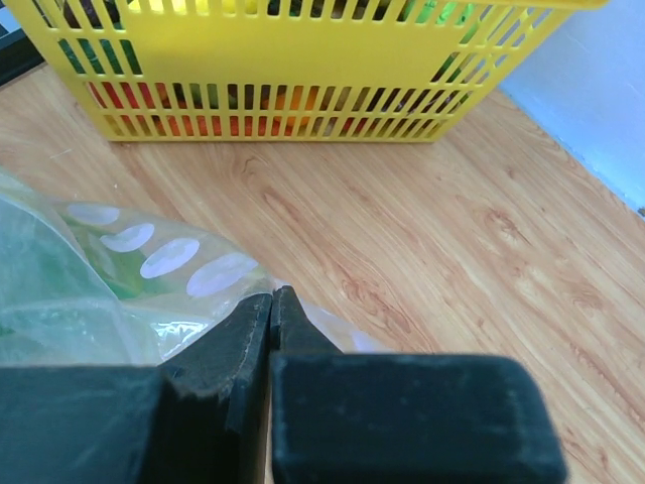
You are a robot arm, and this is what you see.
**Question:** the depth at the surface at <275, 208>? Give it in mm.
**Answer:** 459 millimetres, roughly.

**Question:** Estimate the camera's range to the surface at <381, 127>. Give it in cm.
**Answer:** 46.8 centimetres, roughly.

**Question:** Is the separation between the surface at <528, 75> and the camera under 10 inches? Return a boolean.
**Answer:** false

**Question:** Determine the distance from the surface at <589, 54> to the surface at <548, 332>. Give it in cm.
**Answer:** About 31.4 centimetres apart.

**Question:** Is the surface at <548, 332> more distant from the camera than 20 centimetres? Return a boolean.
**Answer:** true

